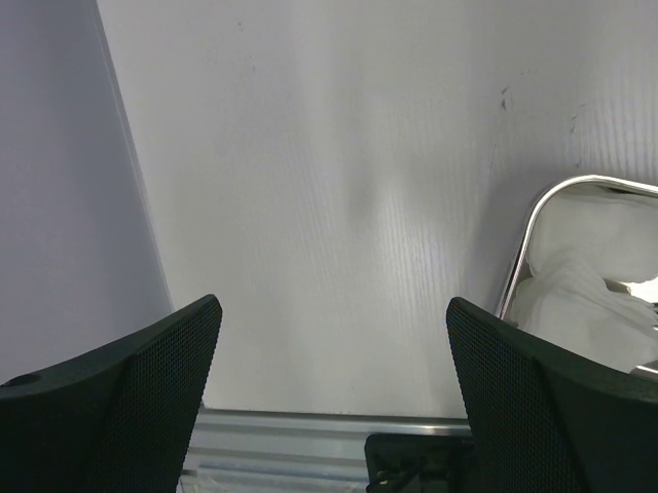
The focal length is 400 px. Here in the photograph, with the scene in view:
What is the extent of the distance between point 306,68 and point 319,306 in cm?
18.0

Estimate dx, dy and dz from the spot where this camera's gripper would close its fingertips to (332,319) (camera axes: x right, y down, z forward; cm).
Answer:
(-0.2, 3.7, 17.9)

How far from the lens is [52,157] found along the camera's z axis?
1.035 ft

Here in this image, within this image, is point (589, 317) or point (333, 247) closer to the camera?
point (589, 317)

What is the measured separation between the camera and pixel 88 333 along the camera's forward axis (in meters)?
0.338

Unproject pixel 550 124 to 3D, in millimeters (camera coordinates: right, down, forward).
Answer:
(134, -78, 248)

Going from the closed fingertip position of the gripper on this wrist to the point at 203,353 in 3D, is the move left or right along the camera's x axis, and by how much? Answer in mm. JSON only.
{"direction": "left", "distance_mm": 42}

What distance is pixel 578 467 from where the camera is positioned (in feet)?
0.229

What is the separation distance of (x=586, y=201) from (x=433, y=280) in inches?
4.41

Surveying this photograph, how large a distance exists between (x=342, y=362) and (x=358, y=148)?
17.4 cm

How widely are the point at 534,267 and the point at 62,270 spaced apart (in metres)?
0.350

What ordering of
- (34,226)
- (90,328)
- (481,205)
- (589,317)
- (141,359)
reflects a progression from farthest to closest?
1. (90,328)
2. (34,226)
3. (481,205)
4. (589,317)
5. (141,359)

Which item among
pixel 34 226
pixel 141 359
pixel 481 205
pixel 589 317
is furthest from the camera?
pixel 34 226

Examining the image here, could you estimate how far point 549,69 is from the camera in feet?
0.789

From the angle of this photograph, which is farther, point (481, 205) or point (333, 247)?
point (333, 247)

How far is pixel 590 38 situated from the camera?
0.231 m

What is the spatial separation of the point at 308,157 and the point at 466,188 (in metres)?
0.114

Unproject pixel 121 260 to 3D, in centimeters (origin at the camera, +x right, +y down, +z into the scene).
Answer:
(-19.8, 1.0, 36.9)

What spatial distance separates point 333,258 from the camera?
0.313 m

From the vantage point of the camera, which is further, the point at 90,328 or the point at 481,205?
the point at 90,328

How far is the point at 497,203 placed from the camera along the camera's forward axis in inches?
10.61

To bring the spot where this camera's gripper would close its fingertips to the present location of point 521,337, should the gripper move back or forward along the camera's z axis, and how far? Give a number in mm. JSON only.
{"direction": "back", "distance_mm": 48}

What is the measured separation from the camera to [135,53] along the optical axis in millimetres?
312

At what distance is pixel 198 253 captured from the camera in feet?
1.136

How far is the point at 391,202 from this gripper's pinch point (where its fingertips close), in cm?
15.5

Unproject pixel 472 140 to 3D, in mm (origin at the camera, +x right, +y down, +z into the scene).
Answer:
(90, -72, 263)

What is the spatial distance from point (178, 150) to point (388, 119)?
17.1 cm
